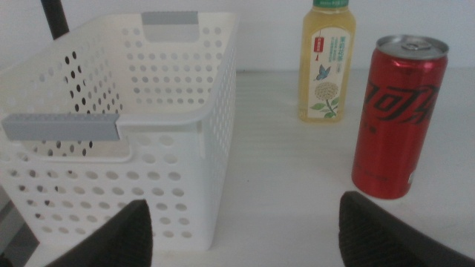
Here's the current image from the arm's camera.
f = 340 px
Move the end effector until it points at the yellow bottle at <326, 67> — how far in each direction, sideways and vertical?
105 millimeters right, 0 millimeters up.
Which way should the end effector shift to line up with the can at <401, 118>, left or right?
Right.
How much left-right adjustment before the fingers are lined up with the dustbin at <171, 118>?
42 millimeters left.
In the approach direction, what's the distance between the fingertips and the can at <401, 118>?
164 millimeters.
